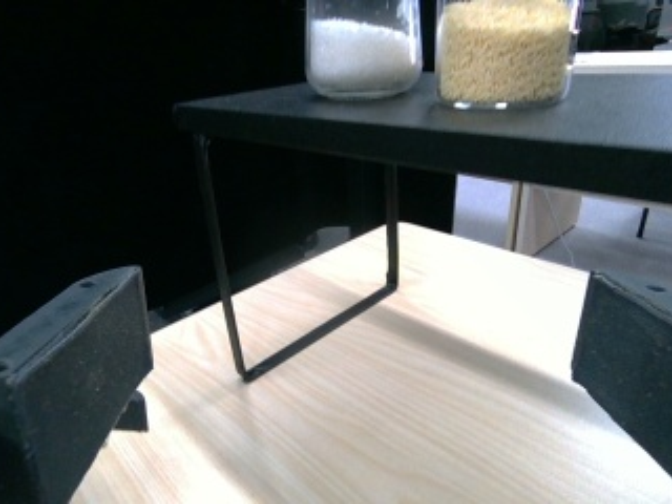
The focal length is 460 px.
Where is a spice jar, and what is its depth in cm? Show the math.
Pixel: (362, 32)
Edges: (307, 49), (421, 49)
Size in pixels = 421 - 307 = 114 px
Actual size: about 6.2 cm
Depth = focal length * actual size / size in pixels = 460 * 6.2 / 114 = 25.0 cm
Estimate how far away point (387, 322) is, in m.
0.439
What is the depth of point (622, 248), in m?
1.887
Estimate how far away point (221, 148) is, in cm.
104.4
